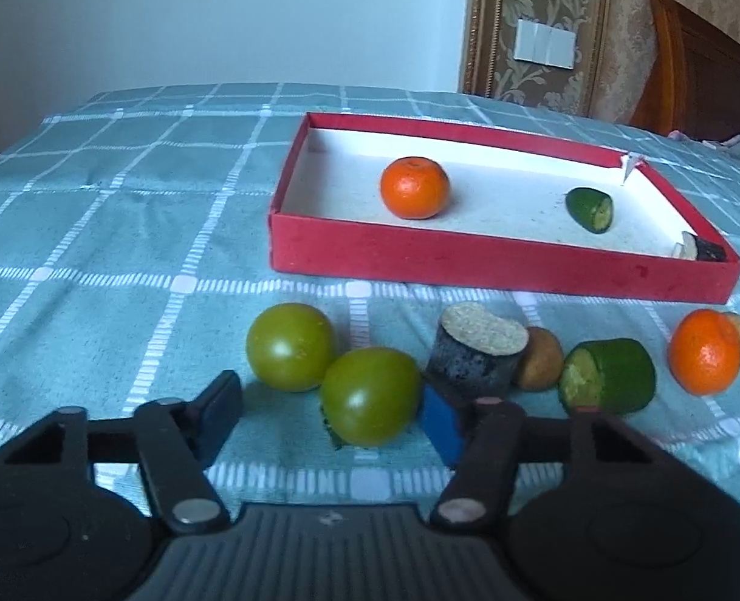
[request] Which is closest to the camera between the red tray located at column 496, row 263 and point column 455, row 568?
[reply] Weighing the red tray located at column 496, row 263 against point column 455, row 568 for camera distance, the nearer is point column 455, row 568.
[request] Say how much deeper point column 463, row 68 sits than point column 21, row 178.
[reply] Compared with point column 21, row 178, point column 463, row 68 is farther from the lens by 19.6 inches.
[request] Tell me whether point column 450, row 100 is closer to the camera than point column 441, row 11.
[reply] yes
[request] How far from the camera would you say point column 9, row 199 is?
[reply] From where the picture was taken, point column 9, row 199 is about 10.6 inches away.
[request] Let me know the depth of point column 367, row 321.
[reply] The depth of point column 367, row 321 is 8.3 inches.
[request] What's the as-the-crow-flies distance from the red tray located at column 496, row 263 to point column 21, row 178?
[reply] The real-world distance between the red tray located at column 496, row 263 and point column 21, row 178 is approximately 15.2 inches.
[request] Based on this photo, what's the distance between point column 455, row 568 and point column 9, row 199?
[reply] The 3D distance between point column 455, row 568 and point column 9, row 199 comes to 15.1 inches.
